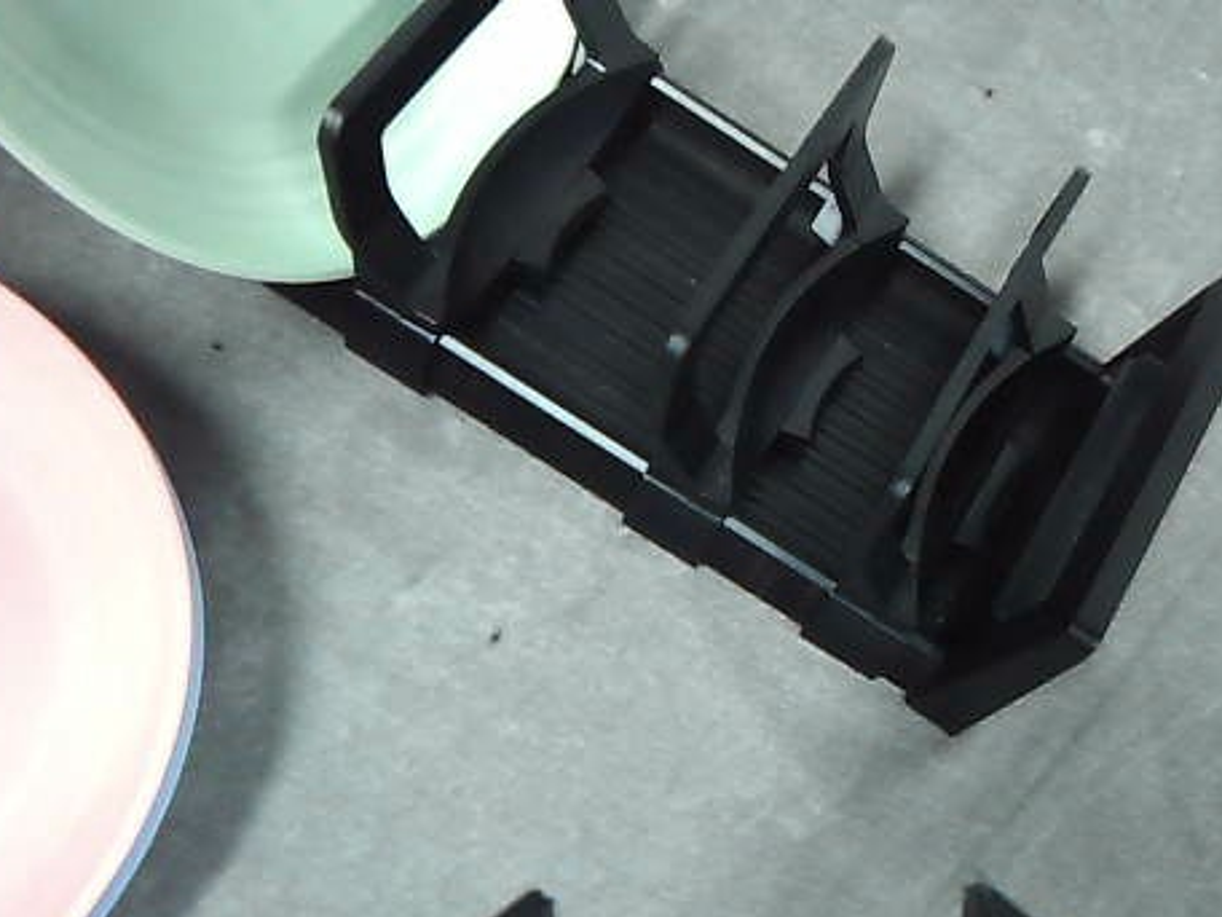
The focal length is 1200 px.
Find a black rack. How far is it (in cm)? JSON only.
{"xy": [700, 320], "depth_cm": 25.4}
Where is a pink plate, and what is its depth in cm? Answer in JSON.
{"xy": [41, 577], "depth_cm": 27.7}
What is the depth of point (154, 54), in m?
0.26
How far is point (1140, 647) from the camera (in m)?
0.34
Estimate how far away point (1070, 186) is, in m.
0.29
